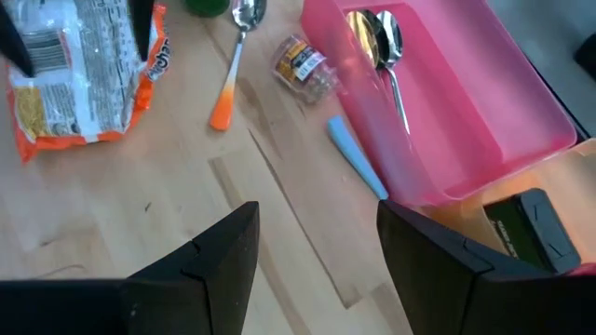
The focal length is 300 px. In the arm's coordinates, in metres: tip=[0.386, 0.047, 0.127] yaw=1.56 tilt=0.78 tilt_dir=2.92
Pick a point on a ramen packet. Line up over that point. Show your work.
Ramen packet: pixel (79, 74)
Spot straight below the gripper: (274, 256)
Offset right in the picture ~ -0.146 m
Offset up in the picture ~ 0.113 m
Picture right, in the arm's axes = (cos(yaw), sin(yaw)) = (cos(1.56), sin(1.56)) = (0.011, 1.000)
Picture up, in the arm's axes = (-sin(yaw), cos(yaw)) = (-1.000, 0.011)
Move = offset right * picture right + offset up * picture up = -0.146 * (0.011, 1.000) + 0.113 * (-1.000, 0.011) = (-0.115, -0.145) m
New position = tip + move = (0.386, 0.047) + (-0.115, -0.145) = (0.271, -0.098) m
Distance to move = sqrt((-0.115)**2 + (-0.145)**2) = 0.185 m
Lined up before moving (within 0.02 m)? 0.185 >= 0.02, so no
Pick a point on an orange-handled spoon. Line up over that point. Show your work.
Orange-handled spoon: pixel (228, 88)
Spot straight below the gripper: (274, 256)
Offset right in the picture ~ -0.048 m
Offset up in the picture ~ 0.143 m
Picture right, in the arm's axes = (cos(yaw), sin(yaw)) = (cos(1.56), sin(1.56)) = (0.011, 1.000)
Picture up, in the arm's axes = (-sin(yaw), cos(yaw)) = (-1.000, 0.011)
Move = offset right * picture right + offset up * picture up = -0.048 * (0.011, 1.000) + 0.143 * (-1.000, 0.011) = (-0.144, -0.046) m
New position = tip + move = (0.386, 0.047) + (-0.144, -0.046) = (0.242, 0.001) m
Distance to move = sqrt((-0.144)**2 + (-0.046)**2) = 0.151 m
Lined up before moving (within 0.02 m)? 0.151 >= 0.02, so no
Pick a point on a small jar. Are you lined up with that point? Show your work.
Small jar: pixel (303, 60)
Spot straight below the gripper: (274, 256)
Offset right in the picture ~ 0.014 m
Offset up in the picture ~ 0.158 m
Picture right, in the arm's axes = (cos(yaw), sin(yaw)) = (cos(1.56), sin(1.56)) = (0.011, 1.000)
Picture up, in the arm's axes = (-sin(yaw), cos(yaw)) = (-1.000, 0.011)
Move = offset right * picture right + offset up * picture up = 0.014 * (0.011, 1.000) + 0.158 * (-1.000, 0.011) = (-0.158, 0.016) m
New position = tip + move = (0.386, 0.047) + (-0.158, 0.016) = (0.228, 0.063) m
Distance to move = sqrt((-0.158)**2 + 0.016**2) = 0.159 m
Lined up (within 0.02 m)? 0.159 >= 0.02, so no
